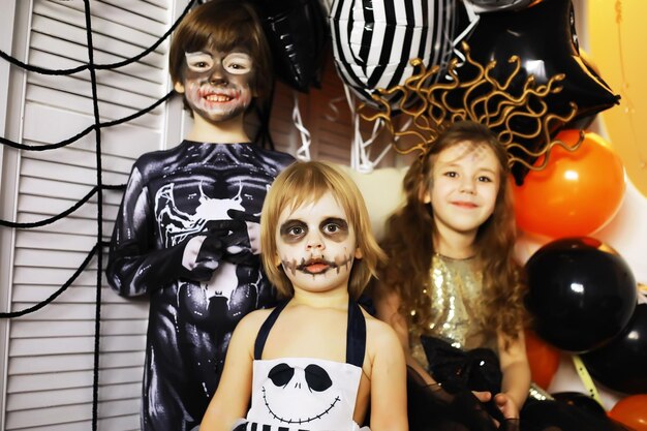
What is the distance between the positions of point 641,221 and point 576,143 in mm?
527

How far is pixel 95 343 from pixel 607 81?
2.10m

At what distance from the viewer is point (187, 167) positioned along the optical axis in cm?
165

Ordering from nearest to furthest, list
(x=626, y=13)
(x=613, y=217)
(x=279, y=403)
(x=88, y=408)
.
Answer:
(x=279, y=403) → (x=88, y=408) → (x=613, y=217) → (x=626, y=13)

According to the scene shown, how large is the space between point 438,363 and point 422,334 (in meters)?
0.10

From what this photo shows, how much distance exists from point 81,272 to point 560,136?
142cm

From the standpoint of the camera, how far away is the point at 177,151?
1675 millimetres

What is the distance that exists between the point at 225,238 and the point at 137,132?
0.43 m

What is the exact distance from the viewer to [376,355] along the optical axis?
1.30m

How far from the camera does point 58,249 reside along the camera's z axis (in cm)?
154

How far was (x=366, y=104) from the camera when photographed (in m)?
2.00

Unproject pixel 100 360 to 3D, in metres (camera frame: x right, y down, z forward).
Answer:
(-0.55, 0.36, 1.60)

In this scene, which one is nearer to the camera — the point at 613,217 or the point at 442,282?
the point at 442,282

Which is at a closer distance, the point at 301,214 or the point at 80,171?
the point at 301,214

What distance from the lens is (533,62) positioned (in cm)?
182

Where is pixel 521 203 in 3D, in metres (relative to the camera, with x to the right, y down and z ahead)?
(0.61, -0.04, 1.99)

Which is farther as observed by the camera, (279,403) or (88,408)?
(88,408)

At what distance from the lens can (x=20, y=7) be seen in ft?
4.88

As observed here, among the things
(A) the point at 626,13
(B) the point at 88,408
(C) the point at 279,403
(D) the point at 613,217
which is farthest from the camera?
(A) the point at 626,13

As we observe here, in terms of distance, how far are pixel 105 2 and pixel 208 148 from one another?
450mm

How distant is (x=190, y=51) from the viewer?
1.65 m

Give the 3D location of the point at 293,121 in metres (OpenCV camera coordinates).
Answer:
(-0.10, -0.31, 2.16)

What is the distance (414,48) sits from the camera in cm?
178
